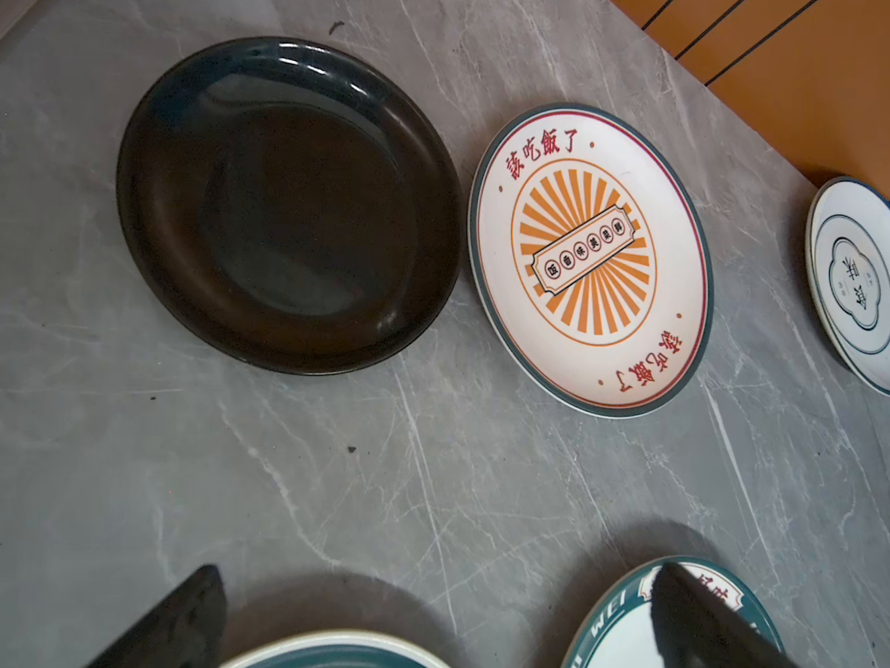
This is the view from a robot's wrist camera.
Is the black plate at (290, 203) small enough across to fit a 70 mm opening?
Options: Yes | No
No
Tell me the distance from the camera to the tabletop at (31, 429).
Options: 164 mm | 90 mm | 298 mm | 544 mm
164 mm
